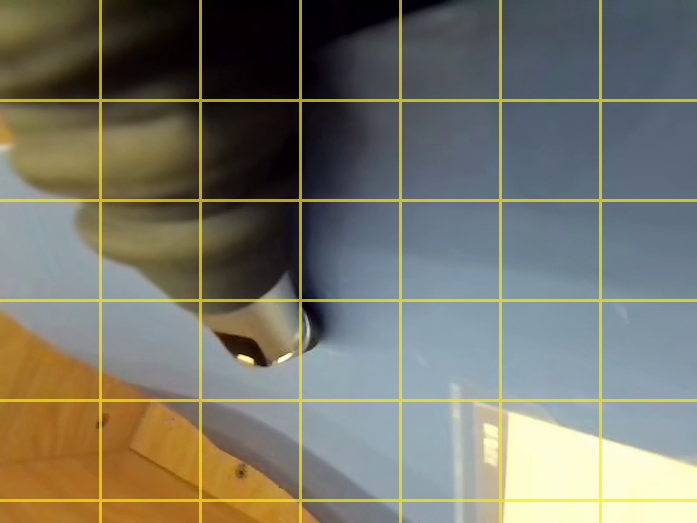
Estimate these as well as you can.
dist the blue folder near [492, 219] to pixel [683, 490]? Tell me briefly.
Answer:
Around 3 in.
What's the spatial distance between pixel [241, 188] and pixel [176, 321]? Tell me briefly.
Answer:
About 3 in, straight-line.
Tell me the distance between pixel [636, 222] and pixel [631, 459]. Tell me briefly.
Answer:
Around 2 in, point to point.
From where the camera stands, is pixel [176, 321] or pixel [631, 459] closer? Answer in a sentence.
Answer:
The nearer one is pixel [631, 459].
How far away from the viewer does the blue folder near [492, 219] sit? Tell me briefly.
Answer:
Maybe 2 in.
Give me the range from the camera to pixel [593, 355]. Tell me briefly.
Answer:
Approximately 2 in.
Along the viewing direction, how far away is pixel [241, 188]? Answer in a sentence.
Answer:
I'd estimate 2 in.
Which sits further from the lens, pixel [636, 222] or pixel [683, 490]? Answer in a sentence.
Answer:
Pixel [683, 490] is more distant.
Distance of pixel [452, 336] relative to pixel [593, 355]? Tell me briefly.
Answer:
Close to 1 in.
